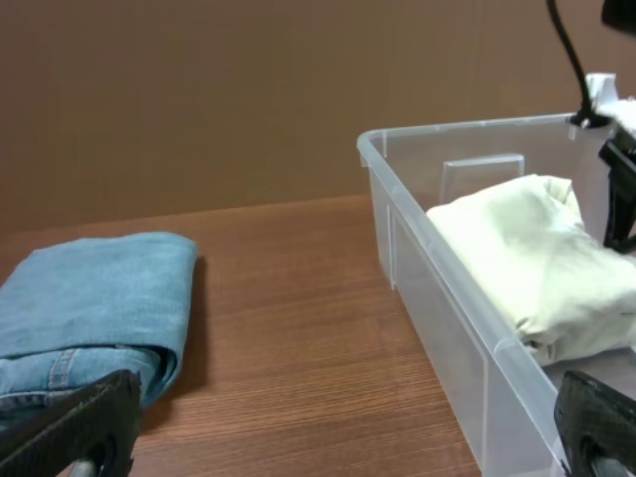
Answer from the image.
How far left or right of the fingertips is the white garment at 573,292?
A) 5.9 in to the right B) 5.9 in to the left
A) 5.9 in to the right
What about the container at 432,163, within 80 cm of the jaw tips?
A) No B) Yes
B) Yes
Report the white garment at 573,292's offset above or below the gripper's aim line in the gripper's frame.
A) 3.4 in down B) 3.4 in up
A) 3.4 in down
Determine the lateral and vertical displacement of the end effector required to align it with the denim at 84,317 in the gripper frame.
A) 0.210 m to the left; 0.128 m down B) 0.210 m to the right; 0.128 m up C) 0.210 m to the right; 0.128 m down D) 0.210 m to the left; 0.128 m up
A) 0.210 m to the left; 0.128 m down
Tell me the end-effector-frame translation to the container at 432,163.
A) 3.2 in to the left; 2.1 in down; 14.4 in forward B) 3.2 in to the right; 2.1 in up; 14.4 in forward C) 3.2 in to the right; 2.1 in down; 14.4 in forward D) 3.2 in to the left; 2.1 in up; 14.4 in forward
C) 3.2 in to the right; 2.1 in down; 14.4 in forward
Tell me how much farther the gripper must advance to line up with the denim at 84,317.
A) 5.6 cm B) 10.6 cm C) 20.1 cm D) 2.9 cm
C) 20.1 cm
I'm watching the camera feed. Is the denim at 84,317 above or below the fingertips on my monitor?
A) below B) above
B) above
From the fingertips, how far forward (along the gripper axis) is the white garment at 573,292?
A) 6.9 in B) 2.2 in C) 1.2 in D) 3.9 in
A) 6.9 in
